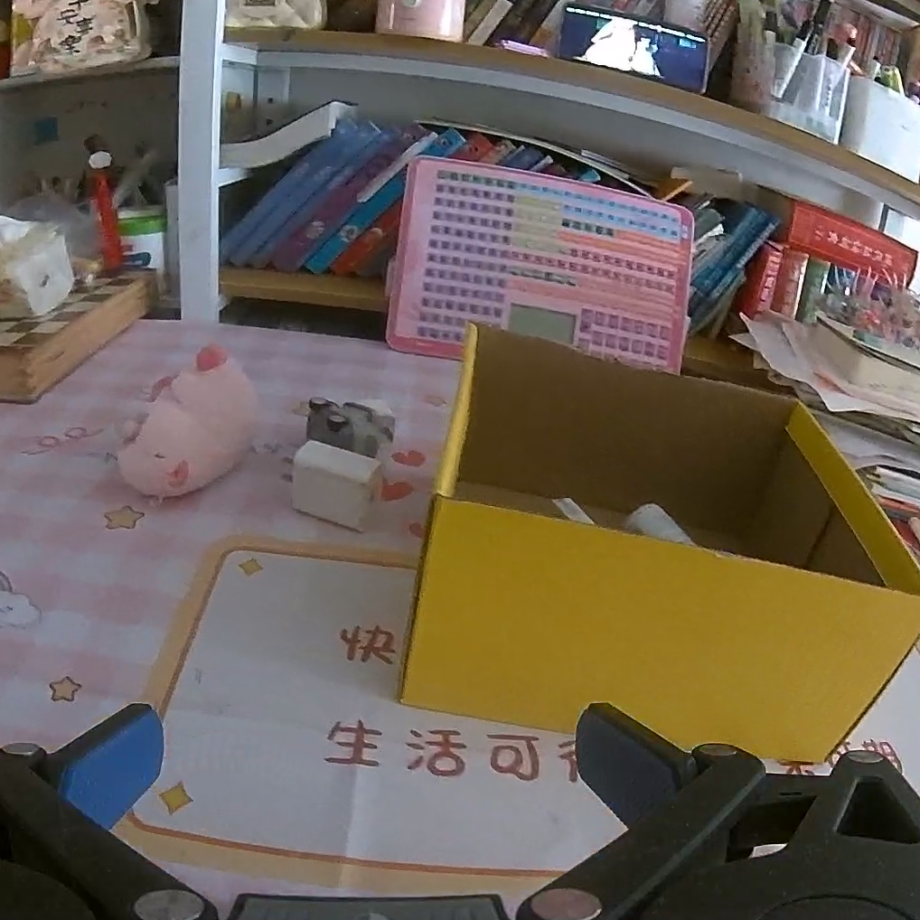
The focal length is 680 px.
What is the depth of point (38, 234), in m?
0.58
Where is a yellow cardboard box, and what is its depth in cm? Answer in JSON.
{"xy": [652, 618], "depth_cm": 25.8}
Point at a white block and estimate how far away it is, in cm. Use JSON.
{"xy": [334, 486], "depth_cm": 41.4}
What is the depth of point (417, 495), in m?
0.47
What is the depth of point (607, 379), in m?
0.41
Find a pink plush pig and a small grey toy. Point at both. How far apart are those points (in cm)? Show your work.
Pink plush pig: pixel (191, 442), depth ≈ 41.3 cm
Small grey toy: pixel (348, 423), depth ≈ 45.8 cm
Offset in the image plane ≈ 10.0 cm
Depth offset = 45.8 − 41.3 = 4.5 cm
Total distance = √(offset in the image plane² + depth offset²) = √(10.0² + 4.5²) = 11.0 cm
